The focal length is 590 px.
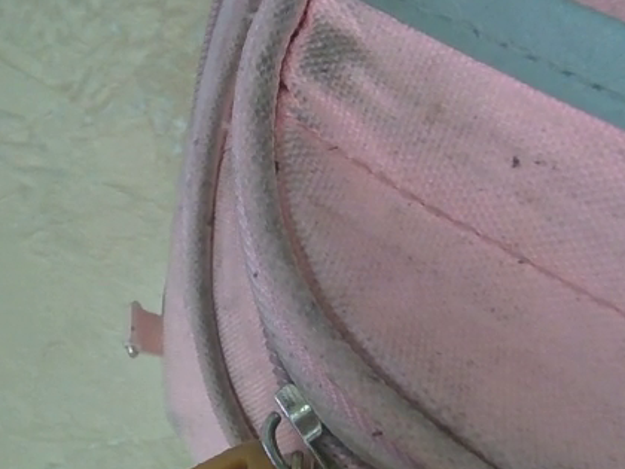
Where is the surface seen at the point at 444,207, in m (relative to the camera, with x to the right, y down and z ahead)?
(0.021, -0.004, 0.096)

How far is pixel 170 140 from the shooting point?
0.706 feet

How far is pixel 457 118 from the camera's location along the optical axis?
0.320ft

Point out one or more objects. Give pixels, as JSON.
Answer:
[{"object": "smoother grey band", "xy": [539, 39]}]

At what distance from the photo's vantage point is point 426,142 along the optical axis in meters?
0.097

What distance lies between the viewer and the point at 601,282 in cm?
9.2

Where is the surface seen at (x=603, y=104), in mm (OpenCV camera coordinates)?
(46, -21, 95)

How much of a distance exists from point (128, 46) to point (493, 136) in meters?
0.167

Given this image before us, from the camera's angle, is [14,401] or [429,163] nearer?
[429,163]

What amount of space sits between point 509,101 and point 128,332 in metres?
0.167

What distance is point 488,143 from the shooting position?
96 millimetres

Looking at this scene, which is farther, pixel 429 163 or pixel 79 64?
pixel 79 64

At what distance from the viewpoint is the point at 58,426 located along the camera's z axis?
0.230 m

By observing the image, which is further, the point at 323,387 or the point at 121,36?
the point at 121,36

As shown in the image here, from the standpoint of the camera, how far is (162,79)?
0.708 ft

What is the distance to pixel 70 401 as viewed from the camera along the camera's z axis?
0.750ft

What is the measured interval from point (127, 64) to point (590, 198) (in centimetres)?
18.0

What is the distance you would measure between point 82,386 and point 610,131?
20.6 cm
